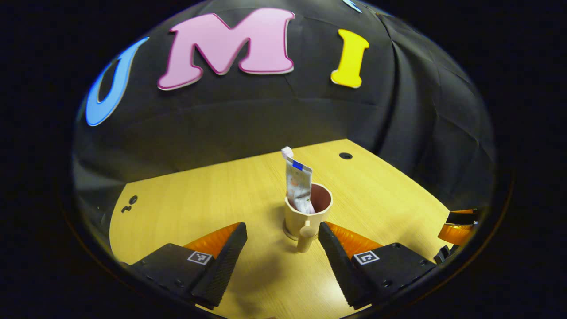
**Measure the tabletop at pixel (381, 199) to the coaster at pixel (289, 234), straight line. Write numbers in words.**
twenty-six centimetres

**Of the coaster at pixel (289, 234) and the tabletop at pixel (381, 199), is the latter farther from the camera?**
yes

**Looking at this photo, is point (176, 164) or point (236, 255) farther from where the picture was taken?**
point (176, 164)

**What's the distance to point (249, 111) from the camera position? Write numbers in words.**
thirty-six centimetres

